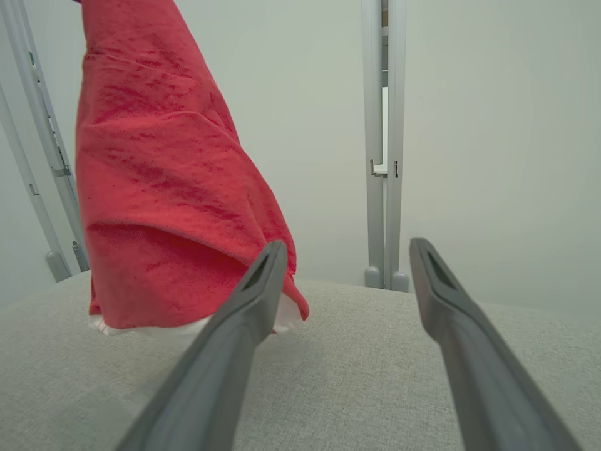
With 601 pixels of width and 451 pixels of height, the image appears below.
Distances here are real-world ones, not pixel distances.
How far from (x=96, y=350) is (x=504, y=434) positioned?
424 mm

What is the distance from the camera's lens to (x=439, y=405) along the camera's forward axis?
0.789ft

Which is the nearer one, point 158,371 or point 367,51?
point 158,371

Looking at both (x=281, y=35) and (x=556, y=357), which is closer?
(x=556, y=357)

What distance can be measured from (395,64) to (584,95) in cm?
33.4

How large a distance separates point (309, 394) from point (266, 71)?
0.663 m

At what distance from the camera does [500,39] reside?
0.491m

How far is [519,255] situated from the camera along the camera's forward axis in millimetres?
592

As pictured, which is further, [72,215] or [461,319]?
[72,215]

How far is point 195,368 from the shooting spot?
67 millimetres

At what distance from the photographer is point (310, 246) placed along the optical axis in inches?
32.19

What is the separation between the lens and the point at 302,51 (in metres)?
0.654

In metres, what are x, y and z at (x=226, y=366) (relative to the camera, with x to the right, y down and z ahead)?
(-0.016, 0.031, 0.069)

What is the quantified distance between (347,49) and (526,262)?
577mm

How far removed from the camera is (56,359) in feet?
1.178

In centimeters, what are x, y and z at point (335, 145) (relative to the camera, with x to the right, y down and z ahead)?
(8.0, -18.2, 69.6)

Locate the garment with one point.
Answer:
[156,188]

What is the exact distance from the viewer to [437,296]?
79 millimetres
